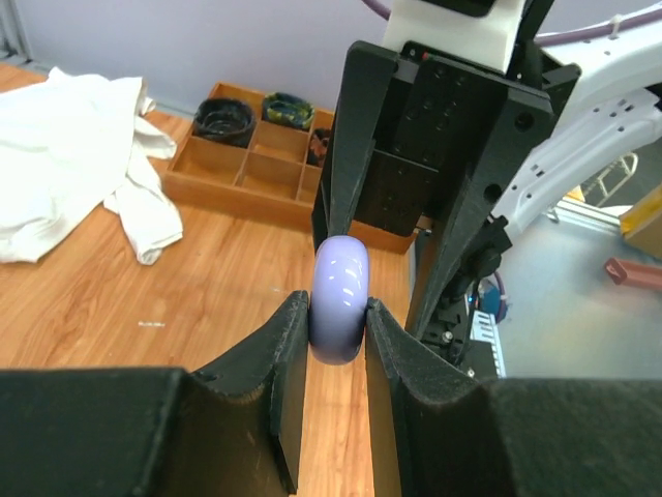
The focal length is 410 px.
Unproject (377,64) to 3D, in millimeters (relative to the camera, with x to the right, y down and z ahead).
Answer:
(17, -79, 169)

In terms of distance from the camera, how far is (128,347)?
404mm

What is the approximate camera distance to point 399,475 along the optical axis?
66 millimetres

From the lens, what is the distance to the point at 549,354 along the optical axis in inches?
21.76

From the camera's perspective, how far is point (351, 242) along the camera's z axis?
150 millimetres

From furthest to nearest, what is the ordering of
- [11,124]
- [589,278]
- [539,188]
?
[589,278]
[11,124]
[539,188]

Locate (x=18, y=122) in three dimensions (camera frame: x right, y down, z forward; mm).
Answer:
(-379, -153, 473)

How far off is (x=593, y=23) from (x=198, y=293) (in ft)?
2.129

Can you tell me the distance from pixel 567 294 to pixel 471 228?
56.4 cm

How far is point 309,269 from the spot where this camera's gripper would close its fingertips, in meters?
0.387

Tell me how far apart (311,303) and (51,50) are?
845mm

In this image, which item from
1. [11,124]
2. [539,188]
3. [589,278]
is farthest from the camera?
[589,278]

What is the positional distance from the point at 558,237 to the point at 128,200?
71.6 cm

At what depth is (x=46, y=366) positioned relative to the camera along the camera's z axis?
0.372 metres

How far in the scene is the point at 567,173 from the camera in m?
0.429

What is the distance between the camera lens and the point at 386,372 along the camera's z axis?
0.257 feet

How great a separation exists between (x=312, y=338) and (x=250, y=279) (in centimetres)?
37.6

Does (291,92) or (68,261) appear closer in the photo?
(68,261)

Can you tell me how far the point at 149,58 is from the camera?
2.289ft

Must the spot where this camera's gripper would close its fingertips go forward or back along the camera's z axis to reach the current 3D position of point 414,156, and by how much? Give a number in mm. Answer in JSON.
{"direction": "forward", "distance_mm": 55}

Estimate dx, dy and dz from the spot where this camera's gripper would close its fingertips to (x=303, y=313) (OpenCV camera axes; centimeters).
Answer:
(-1.0, 0.0, -2.6)

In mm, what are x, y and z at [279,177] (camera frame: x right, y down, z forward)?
(-86, -112, 607)

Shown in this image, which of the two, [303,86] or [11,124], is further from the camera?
[303,86]

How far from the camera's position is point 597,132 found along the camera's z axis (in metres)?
0.412

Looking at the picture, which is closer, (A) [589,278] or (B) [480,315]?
(B) [480,315]

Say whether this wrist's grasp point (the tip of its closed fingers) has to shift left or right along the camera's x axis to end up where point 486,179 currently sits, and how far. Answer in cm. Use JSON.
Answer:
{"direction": "right", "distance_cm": 6.7}

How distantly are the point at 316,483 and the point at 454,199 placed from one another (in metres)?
0.310
